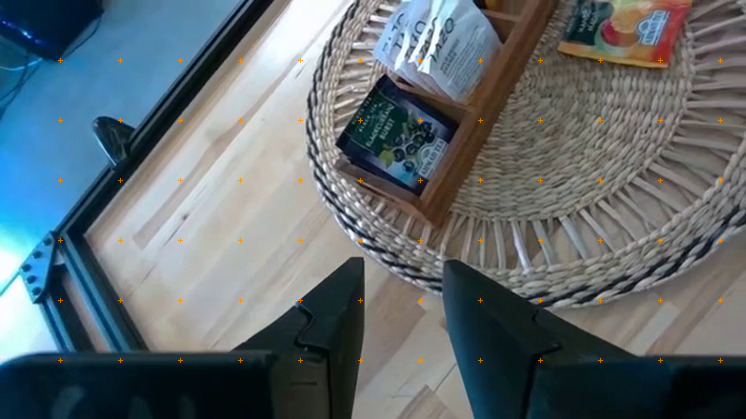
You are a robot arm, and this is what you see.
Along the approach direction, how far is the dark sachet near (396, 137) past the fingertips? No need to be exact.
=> Around 19 centimetres to go.
